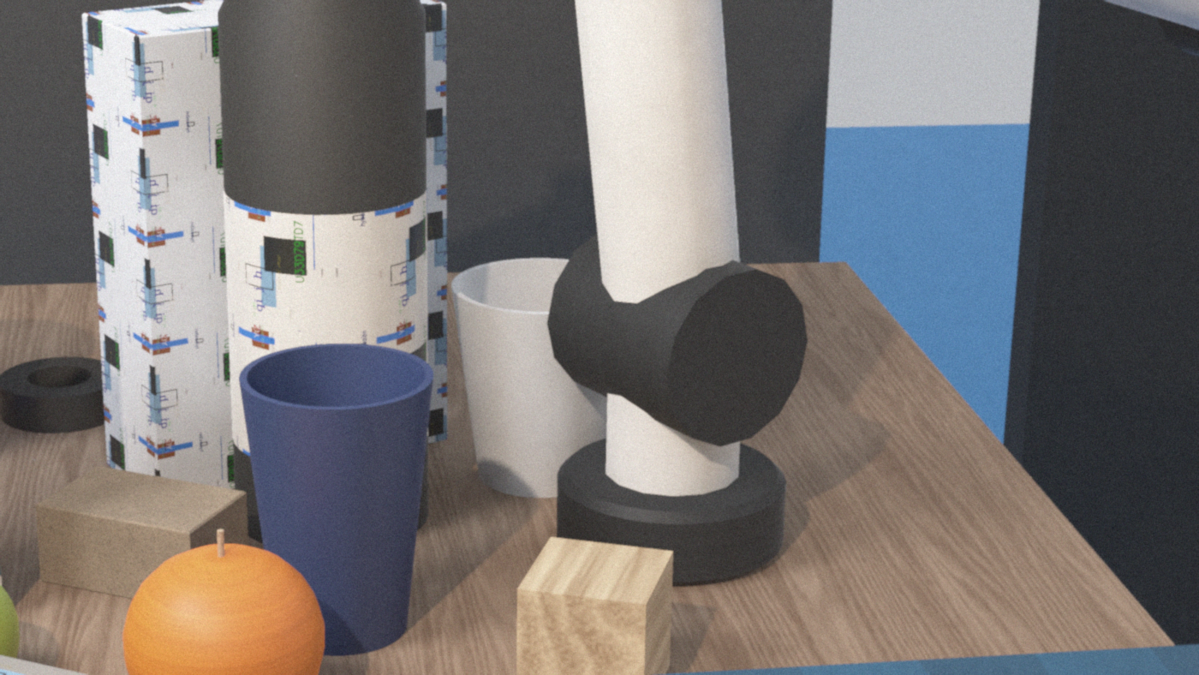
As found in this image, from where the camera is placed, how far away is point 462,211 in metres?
1.503

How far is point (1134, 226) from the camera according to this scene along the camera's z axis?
2450 millimetres

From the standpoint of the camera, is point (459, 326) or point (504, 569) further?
point (459, 326)

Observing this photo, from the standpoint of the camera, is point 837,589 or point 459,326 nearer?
point 837,589

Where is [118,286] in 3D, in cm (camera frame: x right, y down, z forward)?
(-22.0, -2.3, 105.0)

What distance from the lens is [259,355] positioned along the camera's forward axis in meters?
0.989

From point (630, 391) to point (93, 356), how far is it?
39.9 cm

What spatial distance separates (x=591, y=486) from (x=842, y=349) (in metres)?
0.322

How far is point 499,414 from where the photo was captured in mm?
1060

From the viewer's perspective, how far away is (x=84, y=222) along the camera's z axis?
1467 mm

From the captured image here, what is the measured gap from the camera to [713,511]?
97.6 centimetres

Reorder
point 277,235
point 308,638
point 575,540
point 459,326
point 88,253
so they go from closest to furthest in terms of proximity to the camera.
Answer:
point 308,638
point 575,540
point 277,235
point 459,326
point 88,253

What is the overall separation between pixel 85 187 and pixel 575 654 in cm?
70.6

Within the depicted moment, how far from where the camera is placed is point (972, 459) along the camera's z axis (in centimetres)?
112.9

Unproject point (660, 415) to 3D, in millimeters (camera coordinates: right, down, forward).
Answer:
(26, 33, 967)

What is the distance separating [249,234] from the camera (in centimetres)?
97.3

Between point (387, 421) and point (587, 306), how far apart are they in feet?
0.445

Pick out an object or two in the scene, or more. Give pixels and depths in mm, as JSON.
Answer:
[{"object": "cup", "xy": [520, 378], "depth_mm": 1046}, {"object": "block", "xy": [595, 611], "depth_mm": 859}]
